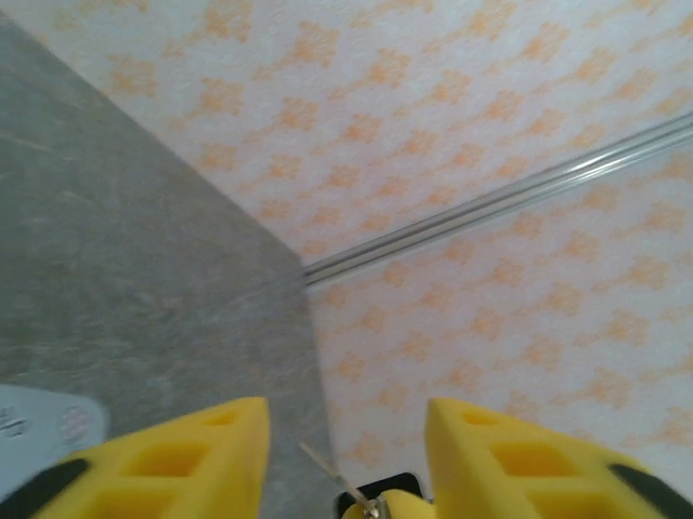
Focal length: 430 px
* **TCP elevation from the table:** 25.2 centimeters
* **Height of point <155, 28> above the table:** 9.3 centimeters
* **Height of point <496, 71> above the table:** 40.6 centimeters
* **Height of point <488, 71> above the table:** 39.6 centimeters
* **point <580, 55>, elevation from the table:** 51.0 centimeters
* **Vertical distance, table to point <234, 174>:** 3.3 centimeters
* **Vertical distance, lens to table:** 28.9 centimeters
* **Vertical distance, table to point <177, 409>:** 0.0 centimeters
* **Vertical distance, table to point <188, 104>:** 6.0 centimeters
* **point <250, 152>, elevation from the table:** 7.5 centimeters
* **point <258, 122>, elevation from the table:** 11.1 centimeters
